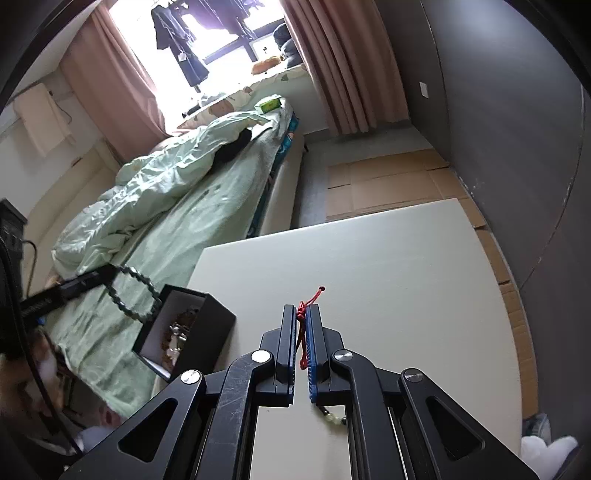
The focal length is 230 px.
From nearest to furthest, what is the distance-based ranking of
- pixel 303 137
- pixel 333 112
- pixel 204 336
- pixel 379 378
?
pixel 379 378 → pixel 204 336 → pixel 333 112 → pixel 303 137

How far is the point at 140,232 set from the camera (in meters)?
0.692

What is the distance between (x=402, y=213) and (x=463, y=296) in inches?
5.60

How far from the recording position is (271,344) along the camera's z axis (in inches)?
3.32

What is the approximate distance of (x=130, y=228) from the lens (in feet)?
2.348

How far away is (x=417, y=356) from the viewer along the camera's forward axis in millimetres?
168

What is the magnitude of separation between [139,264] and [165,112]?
5.481 feet

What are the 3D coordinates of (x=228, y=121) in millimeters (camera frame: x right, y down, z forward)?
(-260, -496, 718)

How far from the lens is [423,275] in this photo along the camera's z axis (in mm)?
215

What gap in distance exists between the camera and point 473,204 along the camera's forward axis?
72.6 cm

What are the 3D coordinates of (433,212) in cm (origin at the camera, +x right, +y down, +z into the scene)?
(17.7, -5.5, 25.9)

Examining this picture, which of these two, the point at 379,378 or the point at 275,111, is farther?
the point at 275,111

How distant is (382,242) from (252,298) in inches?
7.07

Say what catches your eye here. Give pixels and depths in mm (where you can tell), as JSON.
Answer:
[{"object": "black jewelry box", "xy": [185, 334]}, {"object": "red cord bracelet", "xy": [303, 333]}, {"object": "white table", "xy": [369, 265], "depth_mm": 253}, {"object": "bed", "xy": [192, 207], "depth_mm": 592}]

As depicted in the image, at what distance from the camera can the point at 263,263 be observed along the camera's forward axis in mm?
323

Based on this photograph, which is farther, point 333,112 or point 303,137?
point 303,137

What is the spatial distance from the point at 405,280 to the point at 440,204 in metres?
0.130

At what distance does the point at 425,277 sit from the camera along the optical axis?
0.697 ft
